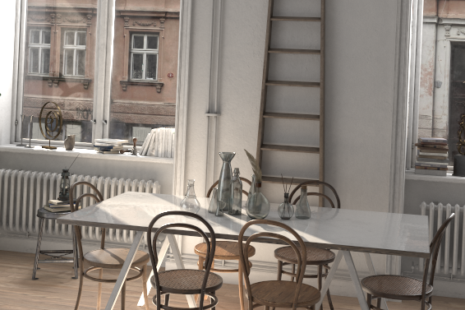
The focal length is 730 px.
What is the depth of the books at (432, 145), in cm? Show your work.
Edge pixels: (414, 144), (448, 146)
Physical size ≈ 27.1 cm
Size in the image = √((448 − 414)² + (146 − 144)²) = 34 px
Distance = focal length × physical size / size in the image = 730 × 27.1 / 34 = 581.9 cm
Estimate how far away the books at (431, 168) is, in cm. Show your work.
Edge pixels: (414, 168), (447, 168)
Physical size ≈ 26.9 cm
Size in the image = 447 − 414 = 33 px
Distance = focal length × physical size / size in the image = 730 × 26.9 / 33 = 595.1 cm
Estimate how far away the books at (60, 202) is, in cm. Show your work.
Edge pixels: (48, 202), (69, 202)
Physical size ≈ 17.9 cm
Size in the image = 69 − 48 = 21 px
Distance = focal length × physical size / size in the image = 730 × 17.9 / 21 = 622.2 cm
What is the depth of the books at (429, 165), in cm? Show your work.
Edge pixels: (414, 165), (447, 165)
Physical size ≈ 26.9 cm
Size in the image = 447 − 414 = 33 px
Distance = focal length × physical size / size in the image = 730 × 26.9 / 33 = 595.1 cm
